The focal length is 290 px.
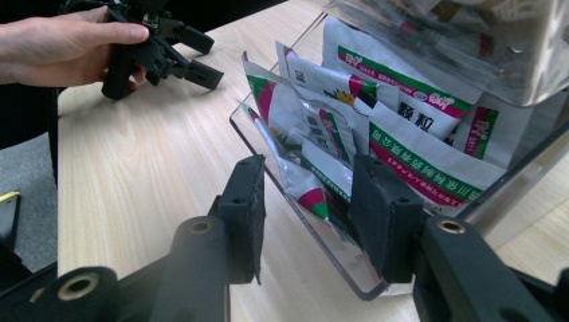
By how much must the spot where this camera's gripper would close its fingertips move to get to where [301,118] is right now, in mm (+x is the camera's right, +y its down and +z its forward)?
(0, -28, 35)

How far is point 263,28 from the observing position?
17.40 inches

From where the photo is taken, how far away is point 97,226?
0.799 ft

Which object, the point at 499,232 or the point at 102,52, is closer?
the point at 499,232

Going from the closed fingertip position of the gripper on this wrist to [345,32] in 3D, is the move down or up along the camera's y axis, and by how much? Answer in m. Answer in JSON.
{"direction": "up", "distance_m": 0.060}

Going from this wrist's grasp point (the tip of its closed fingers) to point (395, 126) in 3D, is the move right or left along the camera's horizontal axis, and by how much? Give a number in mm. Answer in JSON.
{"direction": "right", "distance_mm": 36}

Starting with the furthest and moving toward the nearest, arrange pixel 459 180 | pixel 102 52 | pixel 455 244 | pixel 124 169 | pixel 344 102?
pixel 102 52, pixel 124 169, pixel 344 102, pixel 459 180, pixel 455 244

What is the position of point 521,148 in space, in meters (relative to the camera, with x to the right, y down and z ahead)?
(0.088, -0.005, 0.108)

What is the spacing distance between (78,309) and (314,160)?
10.3 cm

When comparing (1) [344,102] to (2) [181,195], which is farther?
(2) [181,195]

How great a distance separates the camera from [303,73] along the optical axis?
5.99 inches

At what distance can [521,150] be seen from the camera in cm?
10.8

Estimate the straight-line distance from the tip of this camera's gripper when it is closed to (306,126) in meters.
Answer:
0.041

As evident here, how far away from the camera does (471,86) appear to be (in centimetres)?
9.7

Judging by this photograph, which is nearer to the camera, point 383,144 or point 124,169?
point 383,144

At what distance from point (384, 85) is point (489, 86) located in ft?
0.121

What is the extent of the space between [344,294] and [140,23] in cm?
32.5

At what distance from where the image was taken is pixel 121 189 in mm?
267

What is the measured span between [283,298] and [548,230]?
17.1 centimetres

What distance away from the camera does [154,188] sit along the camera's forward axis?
0.855ft

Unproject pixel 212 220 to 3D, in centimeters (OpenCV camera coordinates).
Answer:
(-1.8, 1.5, 7.2)

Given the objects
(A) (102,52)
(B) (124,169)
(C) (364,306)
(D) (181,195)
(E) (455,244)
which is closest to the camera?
(E) (455,244)

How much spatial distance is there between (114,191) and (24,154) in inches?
72.87

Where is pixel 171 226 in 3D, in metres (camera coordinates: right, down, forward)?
(-0.089, 0.052, 0.231)

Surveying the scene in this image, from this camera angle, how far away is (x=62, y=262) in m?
0.225

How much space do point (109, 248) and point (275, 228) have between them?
0.433 feet

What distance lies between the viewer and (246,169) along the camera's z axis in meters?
0.093
